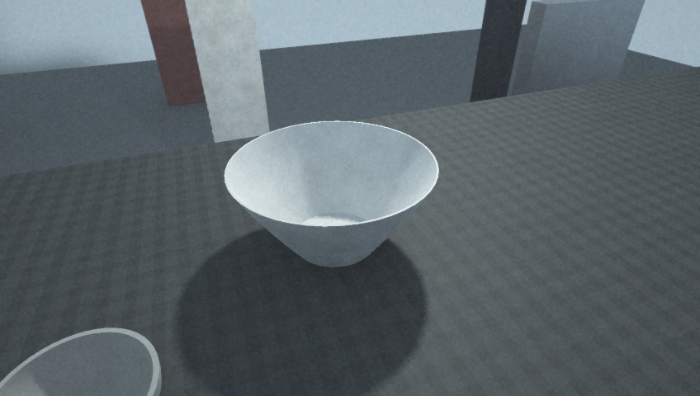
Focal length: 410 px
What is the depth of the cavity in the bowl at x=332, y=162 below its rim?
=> About 77 mm.
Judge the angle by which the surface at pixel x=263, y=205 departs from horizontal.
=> About 59°.
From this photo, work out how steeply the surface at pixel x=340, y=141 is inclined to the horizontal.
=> About 61°.
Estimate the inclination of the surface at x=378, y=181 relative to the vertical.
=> About 32°.
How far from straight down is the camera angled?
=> About 56°.
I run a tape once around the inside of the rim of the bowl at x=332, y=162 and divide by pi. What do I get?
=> About 167 mm.
